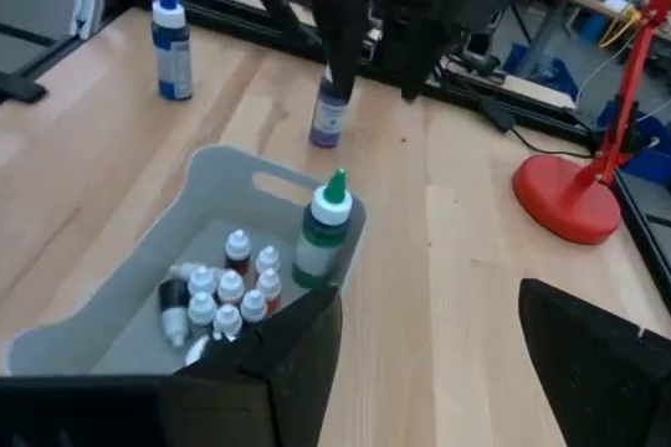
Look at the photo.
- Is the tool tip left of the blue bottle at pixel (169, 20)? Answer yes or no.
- No.
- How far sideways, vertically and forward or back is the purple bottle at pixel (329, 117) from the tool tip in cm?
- Left by 8.0 cm, up by 1.5 cm, forward by 35.1 cm.
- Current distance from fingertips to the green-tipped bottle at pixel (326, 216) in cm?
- 17.7 cm.
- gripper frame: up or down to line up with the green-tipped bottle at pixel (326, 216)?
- Down.
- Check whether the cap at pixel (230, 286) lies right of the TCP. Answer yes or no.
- No.
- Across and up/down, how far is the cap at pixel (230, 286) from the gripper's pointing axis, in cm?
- Left by 12.2 cm, down by 7.8 cm.
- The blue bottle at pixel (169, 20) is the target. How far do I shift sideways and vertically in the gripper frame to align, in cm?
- Left by 22.5 cm, up by 10.8 cm.
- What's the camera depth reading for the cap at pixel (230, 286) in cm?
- 27.2 cm.
